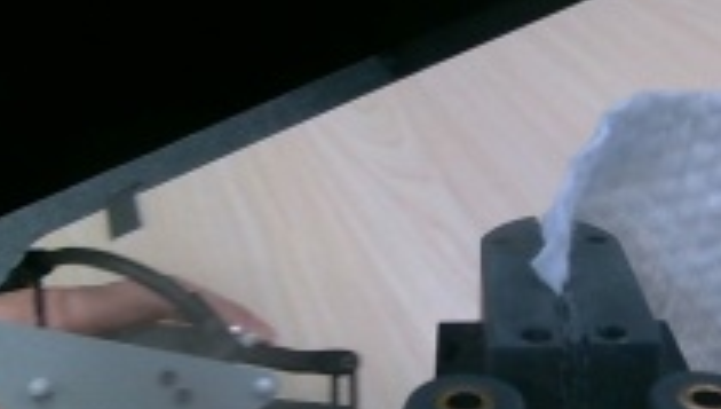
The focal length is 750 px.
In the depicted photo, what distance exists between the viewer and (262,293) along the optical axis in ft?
1.420

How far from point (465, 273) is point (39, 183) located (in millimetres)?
530

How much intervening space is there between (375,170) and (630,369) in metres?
0.411

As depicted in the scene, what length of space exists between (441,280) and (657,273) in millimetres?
276

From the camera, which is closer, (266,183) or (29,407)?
(29,407)

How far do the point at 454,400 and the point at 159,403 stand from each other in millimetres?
175

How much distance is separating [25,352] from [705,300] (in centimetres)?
19.0

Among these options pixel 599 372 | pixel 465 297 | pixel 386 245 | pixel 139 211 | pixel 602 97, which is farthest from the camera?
pixel 139 211

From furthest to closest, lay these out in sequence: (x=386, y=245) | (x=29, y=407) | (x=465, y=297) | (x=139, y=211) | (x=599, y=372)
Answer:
(x=139, y=211) → (x=386, y=245) → (x=465, y=297) → (x=29, y=407) → (x=599, y=372)

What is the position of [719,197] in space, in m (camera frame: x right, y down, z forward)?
(0.063, -0.001, 0.123)

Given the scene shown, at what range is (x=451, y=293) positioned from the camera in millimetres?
392

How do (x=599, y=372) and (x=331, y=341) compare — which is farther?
(x=331, y=341)

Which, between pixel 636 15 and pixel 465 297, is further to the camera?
pixel 636 15

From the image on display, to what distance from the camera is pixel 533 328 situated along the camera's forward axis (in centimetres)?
8.4

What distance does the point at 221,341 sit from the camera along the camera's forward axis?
0.293 meters

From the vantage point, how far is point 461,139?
48.4cm

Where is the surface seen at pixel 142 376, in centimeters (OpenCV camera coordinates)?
(-6.3, 5.1, 23.2)

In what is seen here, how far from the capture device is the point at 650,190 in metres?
0.126

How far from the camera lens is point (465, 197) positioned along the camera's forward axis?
0.444 meters

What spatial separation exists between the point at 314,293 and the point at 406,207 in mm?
77

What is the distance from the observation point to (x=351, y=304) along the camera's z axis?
407 mm

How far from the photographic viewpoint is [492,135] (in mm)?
479

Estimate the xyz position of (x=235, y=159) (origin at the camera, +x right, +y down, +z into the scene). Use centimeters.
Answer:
(-8.3, -3.0, 53.6)
